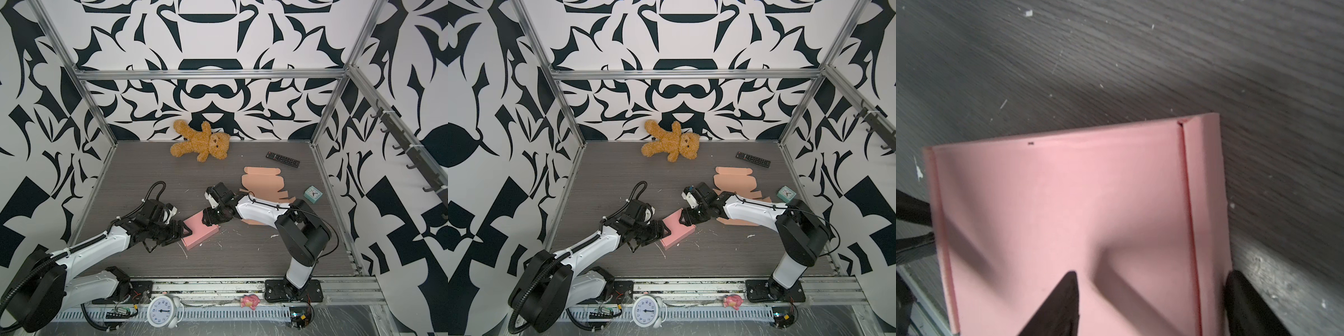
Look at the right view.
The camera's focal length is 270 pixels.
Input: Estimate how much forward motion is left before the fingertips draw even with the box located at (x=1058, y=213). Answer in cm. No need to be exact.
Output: Looks like 2 cm.
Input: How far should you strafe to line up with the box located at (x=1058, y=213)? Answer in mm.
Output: Estimate: 37 mm to the left.
